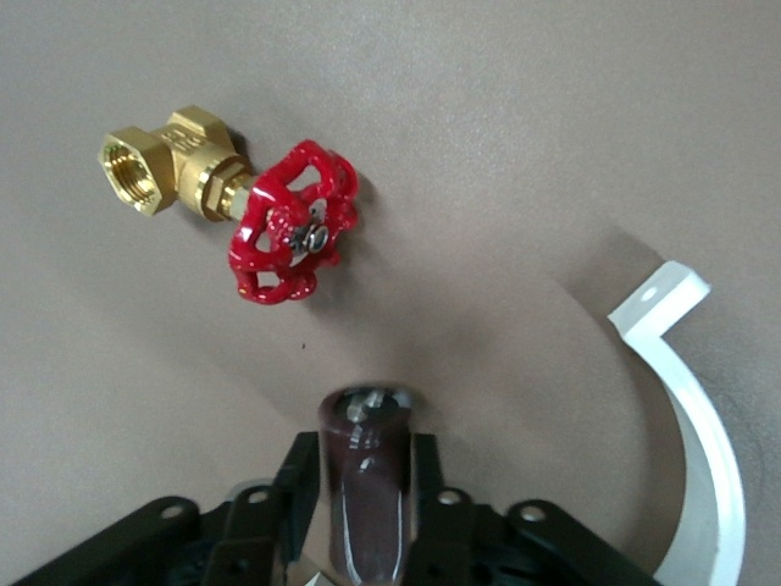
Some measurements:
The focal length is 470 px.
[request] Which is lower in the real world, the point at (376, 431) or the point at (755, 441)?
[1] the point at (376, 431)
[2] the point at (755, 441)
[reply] 2
